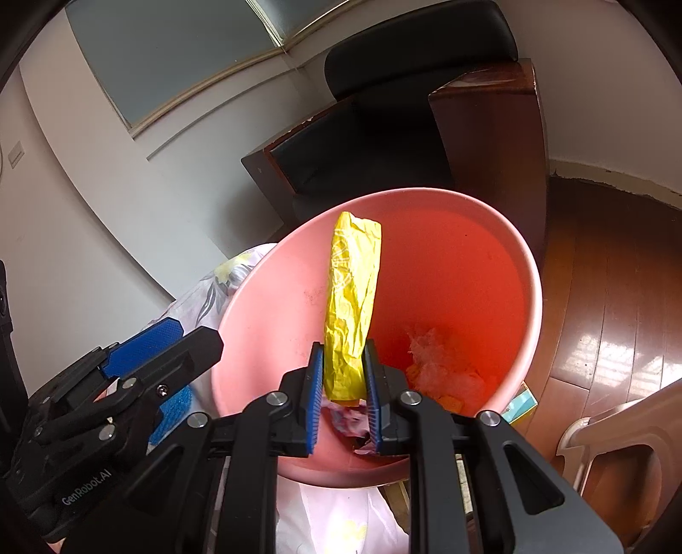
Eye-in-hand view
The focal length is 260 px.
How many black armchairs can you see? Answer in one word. One
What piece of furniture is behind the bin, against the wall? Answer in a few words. A black armchair with wooden arms
What is the distance between the crumpled yellow plastic wrapper near (350, 307) and the surface at (515, 155), measured point to point in cm? Digits only. 38.9
depth of the round pink plastic bin near (529, 272)
Answer in cm. Digits only. 10.6
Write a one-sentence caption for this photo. A robot gripper holds a crumpled yellow wrapper over a pink bin, with a dark armchair in the background.
